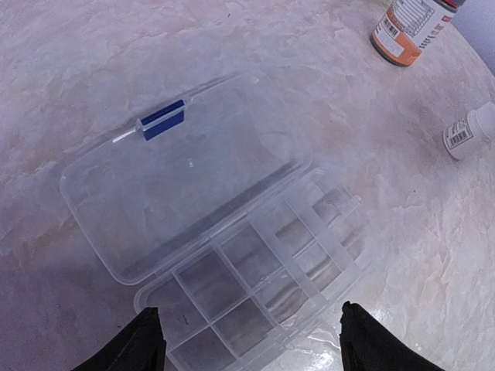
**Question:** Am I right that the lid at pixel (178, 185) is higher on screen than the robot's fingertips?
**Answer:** Yes

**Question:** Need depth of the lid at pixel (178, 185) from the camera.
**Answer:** Approx. 15.3cm

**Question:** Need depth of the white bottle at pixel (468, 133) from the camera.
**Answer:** Approx. 17.7cm

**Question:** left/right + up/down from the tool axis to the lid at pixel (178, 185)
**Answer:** Left: 4.1cm, up: 2.0cm

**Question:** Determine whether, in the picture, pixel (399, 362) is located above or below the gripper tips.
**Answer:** Below

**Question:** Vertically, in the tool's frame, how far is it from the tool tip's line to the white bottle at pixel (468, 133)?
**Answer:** Up: 4.9cm

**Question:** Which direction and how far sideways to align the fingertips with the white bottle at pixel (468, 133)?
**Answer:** Right: 18.7cm

